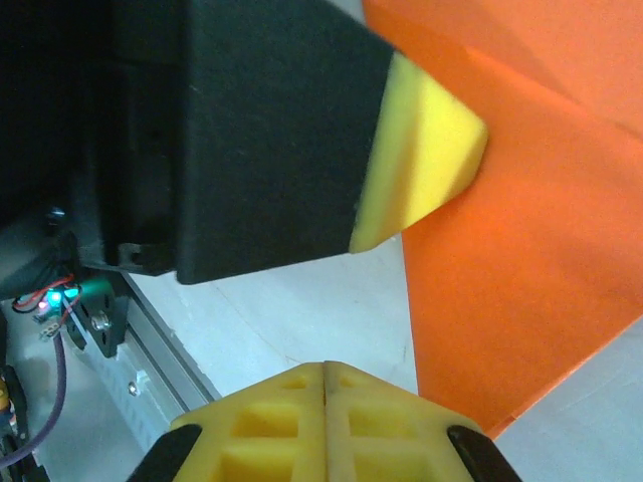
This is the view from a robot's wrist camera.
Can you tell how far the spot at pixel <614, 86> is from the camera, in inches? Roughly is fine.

3 in

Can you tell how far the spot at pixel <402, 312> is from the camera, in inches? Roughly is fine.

5 in

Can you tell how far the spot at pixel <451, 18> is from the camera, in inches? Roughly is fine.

4 in

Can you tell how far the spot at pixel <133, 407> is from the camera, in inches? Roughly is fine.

11 in

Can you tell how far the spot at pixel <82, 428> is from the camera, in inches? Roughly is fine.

16 in

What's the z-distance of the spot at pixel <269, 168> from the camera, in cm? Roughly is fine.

6 cm

